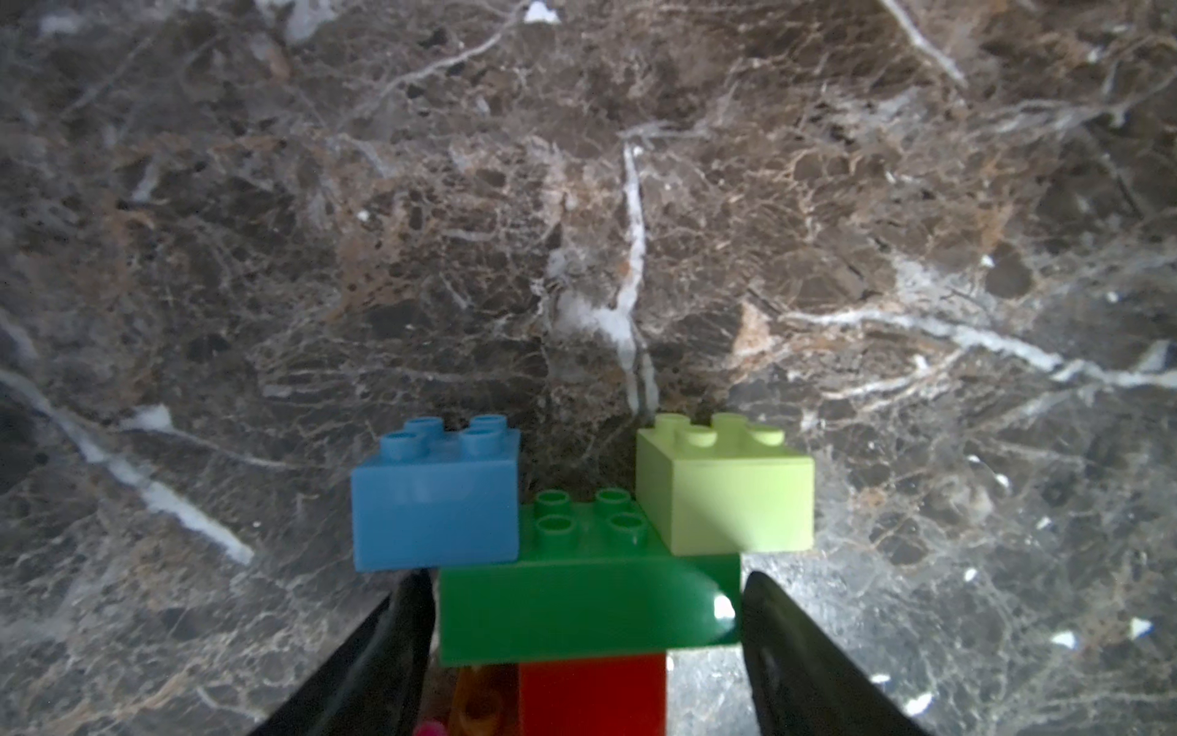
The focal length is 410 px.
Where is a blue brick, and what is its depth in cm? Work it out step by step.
Position in the image: (435, 492)
Opposite edges: (351, 496), (518, 489)
Apparent size = √((518 - 351)² + (496 - 489)²) = 167 px
True size ≈ 3.2 cm
Depth = focal length · true size / apparent size = 410 · 3.2 / 167 = 7.9 cm
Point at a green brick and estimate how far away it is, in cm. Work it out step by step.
Position in the image: (598, 594)
Opposite edges: (440, 581), (739, 565)
Apparent size = √((739 - 440)² + (581 - 565)²) = 299 px
True size ≈ 6.0 cm
Depth = focal length · true size / apparent size = 410 · 6.0 / 299 = 8.2 cm
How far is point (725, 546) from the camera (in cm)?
8.6
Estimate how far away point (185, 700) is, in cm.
10.7
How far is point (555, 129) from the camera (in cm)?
11.4
